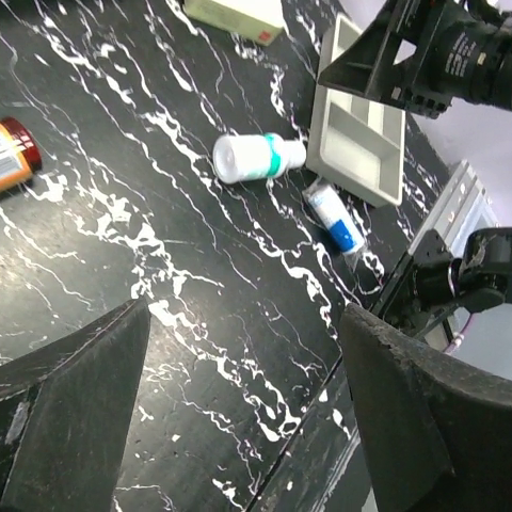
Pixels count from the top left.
how far forward along the approach axis is the bottle @ (241, 157) relative to the finger tips
[cm]
about 24.8 centimetres
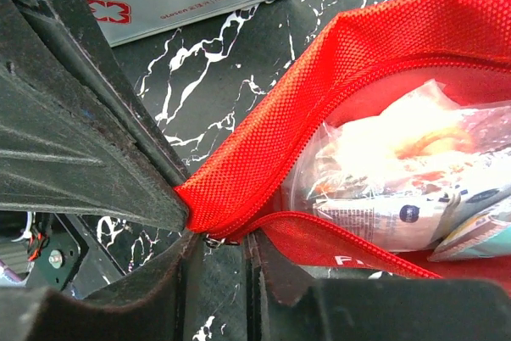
how far forward along the approach axis is the red pouch relative to the finger tips
[cm]
about 1.6 centimetres
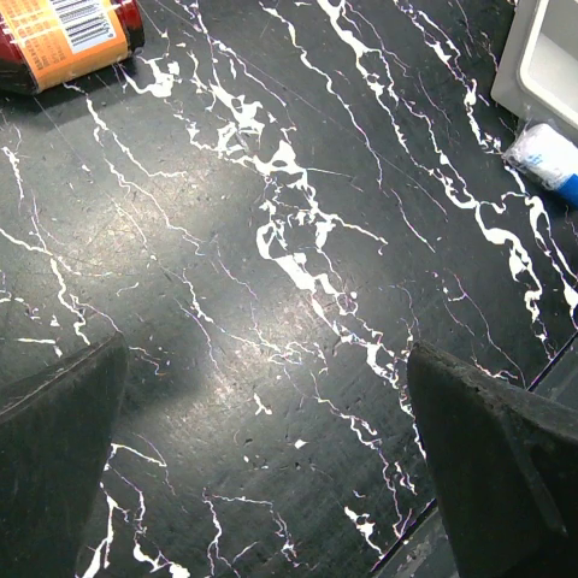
how far forward along the approach axis is the bottle @ (23, 47) relative to the finger tips
[cm]
about 13.5 centimetres
